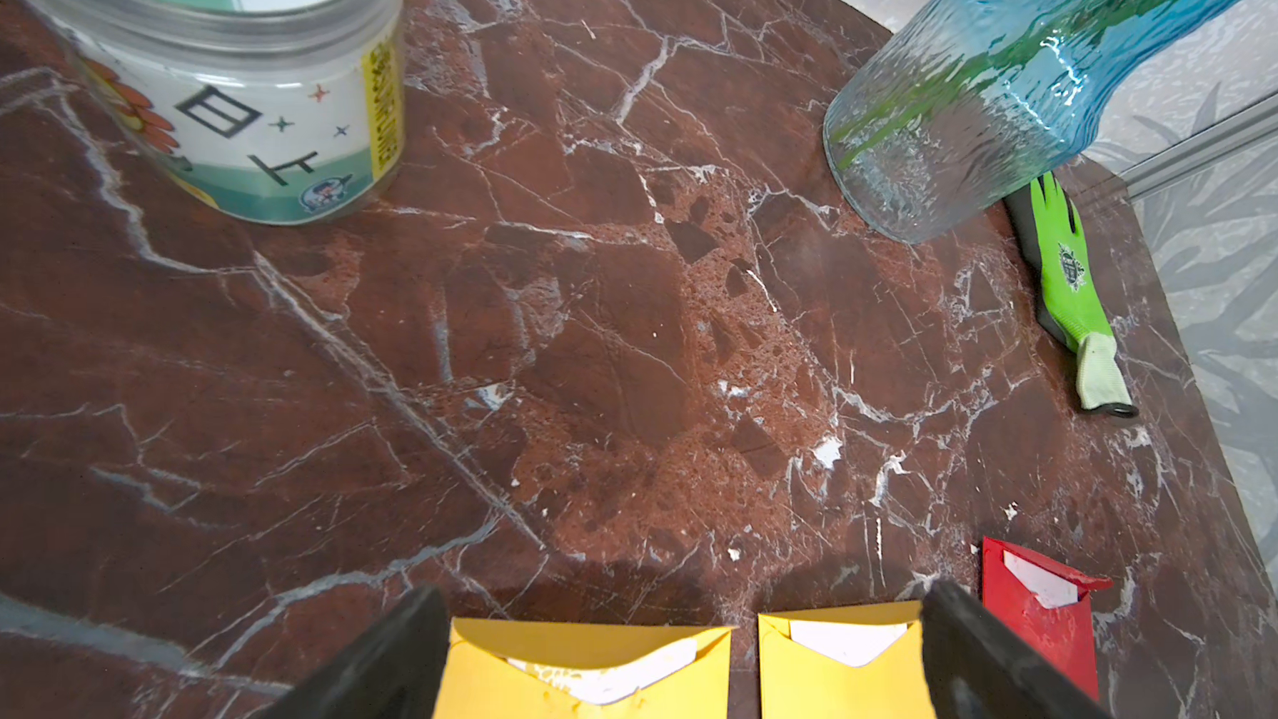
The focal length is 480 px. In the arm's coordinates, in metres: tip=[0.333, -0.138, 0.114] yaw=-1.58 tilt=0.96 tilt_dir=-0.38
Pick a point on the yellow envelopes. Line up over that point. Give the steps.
Yellow envelopes: pixel (586, 696)
Spot straight below the gripper: (554, 583)
Gap right in the picture ~ 0.014 m
Gap up in the picture ~ -0.034 m
Picture right, in the arm's axes = (cos(yaw), sin(yaw)) = (cos(-1.58), sin(-1.58)) = (-0.009, -1.000)
Picture up, in the arm's axes = (-sin(yaw), cos(yaw)) = (1.000, -0.009)
Move = gap right * picture right + gap up * picture up = 0.014 * (-0.009, -1.000) + (-0.034) * (1.000, -0.009) = (-0.034, -0.014) m
Goal = tip + move = (0.333, -0.138) + (-0.034, -0.014) = (0.299, -0.152) m
Length of the move = sqrt((-0.034)**2 + (-0.014)**2) = 0.037 m
Lined up to begin with (within 0.02 m)? 0.037 >= 0.02, so no
